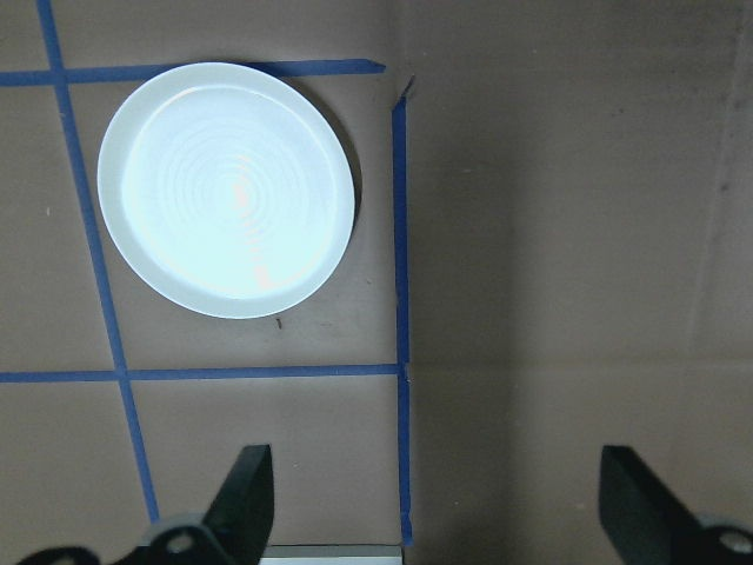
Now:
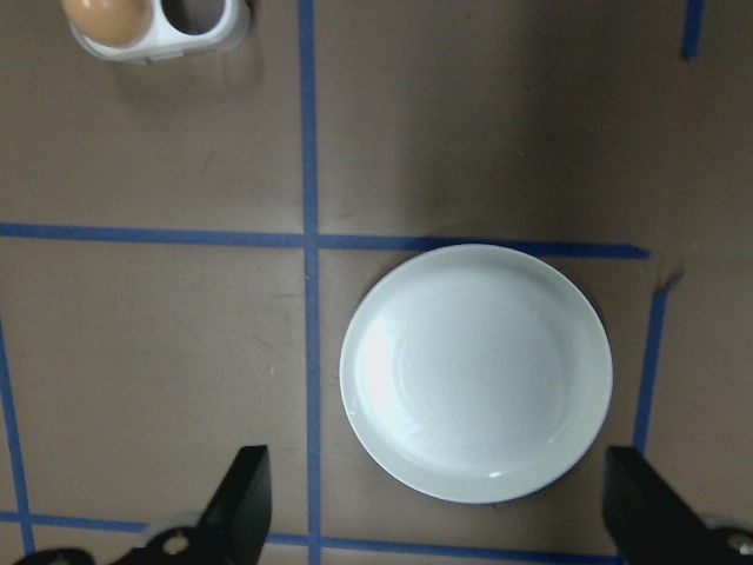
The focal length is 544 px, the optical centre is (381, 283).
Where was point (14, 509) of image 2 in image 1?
out of view
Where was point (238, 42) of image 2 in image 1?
out of view
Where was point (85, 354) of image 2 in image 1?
out of view
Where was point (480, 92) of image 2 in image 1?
out of view
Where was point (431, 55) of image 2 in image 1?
out of view
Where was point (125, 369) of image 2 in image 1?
out of view
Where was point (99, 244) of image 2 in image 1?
out of view
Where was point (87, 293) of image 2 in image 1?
out of view
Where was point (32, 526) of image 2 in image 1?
out of view
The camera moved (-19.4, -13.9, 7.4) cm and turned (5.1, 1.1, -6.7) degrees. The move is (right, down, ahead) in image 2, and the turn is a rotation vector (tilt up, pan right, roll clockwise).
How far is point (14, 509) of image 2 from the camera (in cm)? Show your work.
Same point in image 1: out of view, so can't triangulate
Depth ≈ 42.3 cm
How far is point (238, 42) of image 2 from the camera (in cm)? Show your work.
Same point in image 1: out of view, so can't triangulate
Depth ≈ 33.7 cm
